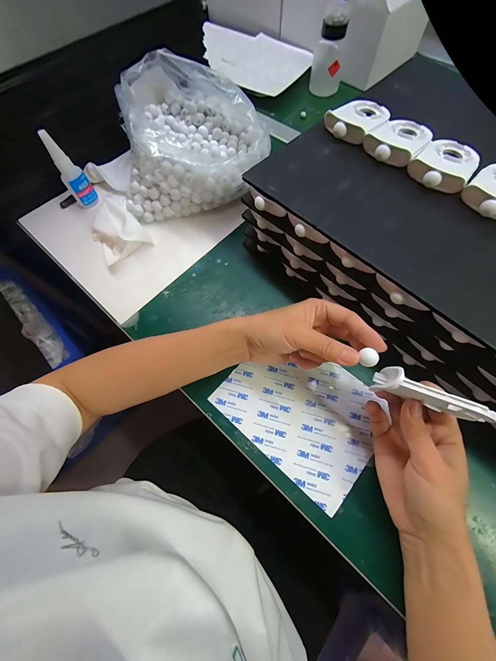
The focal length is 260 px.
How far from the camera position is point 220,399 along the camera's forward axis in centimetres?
30.4

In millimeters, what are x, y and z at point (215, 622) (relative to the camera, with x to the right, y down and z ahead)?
(-26, 233, 206)

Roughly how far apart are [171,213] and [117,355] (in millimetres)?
254

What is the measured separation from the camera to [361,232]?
25.7 cm

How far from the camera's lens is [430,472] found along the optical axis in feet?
0.670

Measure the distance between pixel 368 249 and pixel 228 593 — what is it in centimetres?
39.7

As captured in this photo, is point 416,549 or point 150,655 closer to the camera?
point 150,655

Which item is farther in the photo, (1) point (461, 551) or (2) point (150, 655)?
(1) point (461, 551)

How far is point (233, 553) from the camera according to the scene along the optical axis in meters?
0.311

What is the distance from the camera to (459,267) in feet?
0.794

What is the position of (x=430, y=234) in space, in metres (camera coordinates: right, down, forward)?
(0.181, -0.096, 0.256)

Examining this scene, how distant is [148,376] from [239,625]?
277 mm

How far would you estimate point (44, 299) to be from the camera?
932mm

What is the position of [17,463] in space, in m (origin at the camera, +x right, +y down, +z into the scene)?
(-0.183, 0.106, 0.204)

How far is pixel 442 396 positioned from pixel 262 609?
1.029 ft

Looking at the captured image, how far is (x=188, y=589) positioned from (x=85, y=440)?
31.61 inches

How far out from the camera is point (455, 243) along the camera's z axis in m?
0.254

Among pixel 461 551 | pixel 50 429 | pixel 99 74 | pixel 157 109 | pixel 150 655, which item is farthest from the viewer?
pixel 157 109

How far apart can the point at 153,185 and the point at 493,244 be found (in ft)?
1.416

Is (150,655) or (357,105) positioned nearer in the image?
(150,655)

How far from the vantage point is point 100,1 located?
60.9cm

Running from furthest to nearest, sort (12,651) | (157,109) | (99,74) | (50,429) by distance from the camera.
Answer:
(157,109)
(99,74)
(50,429)
(12,651)

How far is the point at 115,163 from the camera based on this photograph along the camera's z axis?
47.0 cm
